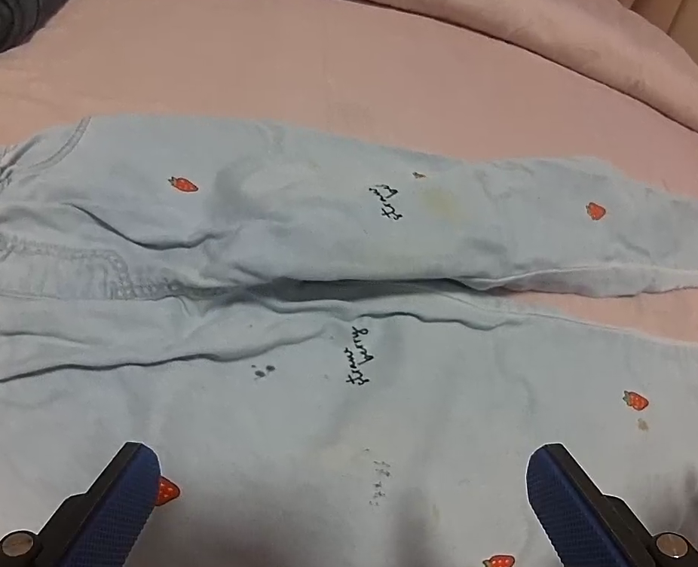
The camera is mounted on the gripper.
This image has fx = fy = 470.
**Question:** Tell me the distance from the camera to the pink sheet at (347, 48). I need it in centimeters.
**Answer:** approx. 41.3cm

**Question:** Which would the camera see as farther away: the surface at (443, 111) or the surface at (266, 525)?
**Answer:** the surface at (443, 111)

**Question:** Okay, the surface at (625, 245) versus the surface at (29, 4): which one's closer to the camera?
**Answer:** the surface at (625, 245)

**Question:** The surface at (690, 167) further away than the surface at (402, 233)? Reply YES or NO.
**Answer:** YES

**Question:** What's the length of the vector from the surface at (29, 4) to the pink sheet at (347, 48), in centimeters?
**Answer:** approx. 33.2cm

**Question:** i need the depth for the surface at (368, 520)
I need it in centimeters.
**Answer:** approx. 15.6cm

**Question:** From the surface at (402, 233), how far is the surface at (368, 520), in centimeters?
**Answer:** approx. 12.0cm

